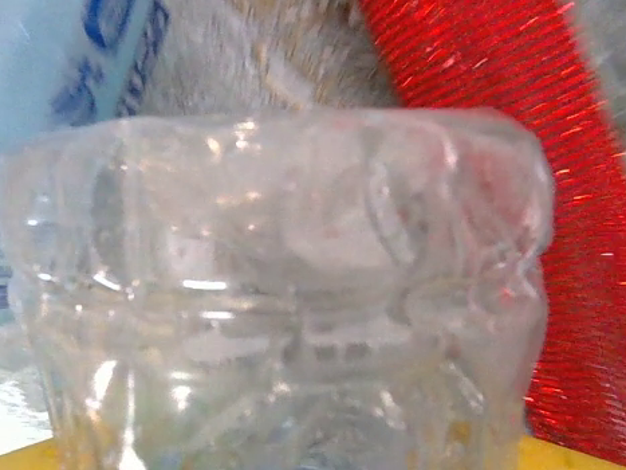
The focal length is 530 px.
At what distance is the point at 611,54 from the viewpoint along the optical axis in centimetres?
14.6

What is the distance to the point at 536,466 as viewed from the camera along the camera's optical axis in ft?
0.237

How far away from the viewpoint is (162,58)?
0.139 m

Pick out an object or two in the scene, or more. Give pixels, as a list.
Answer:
- clear bottle [279,332]
- long red bar [480,89]

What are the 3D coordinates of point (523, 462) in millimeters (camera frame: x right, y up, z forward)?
(29, -32, 73)

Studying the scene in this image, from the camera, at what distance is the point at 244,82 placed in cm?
14.1

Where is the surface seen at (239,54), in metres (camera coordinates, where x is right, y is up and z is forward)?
(-0.020, 0.048, 0.140)

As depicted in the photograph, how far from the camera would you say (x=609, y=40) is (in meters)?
0.145

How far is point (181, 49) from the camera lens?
0.139 metres

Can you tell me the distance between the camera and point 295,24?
0.141 m

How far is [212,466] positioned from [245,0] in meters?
0.128

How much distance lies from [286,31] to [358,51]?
20 millimetres

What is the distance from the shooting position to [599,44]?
0.145 metres
